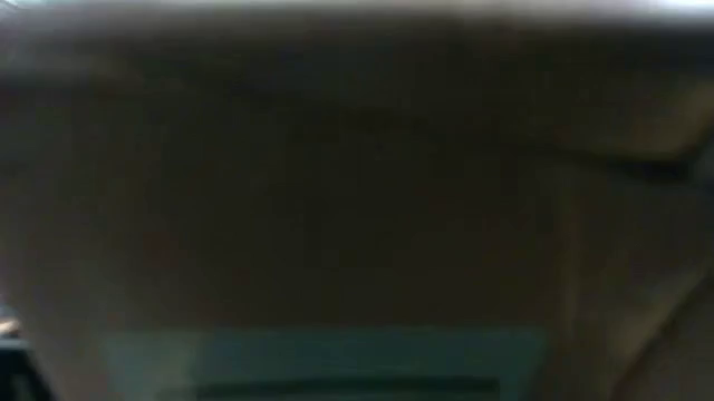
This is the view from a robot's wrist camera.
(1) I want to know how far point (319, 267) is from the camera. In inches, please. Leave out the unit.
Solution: 2.2
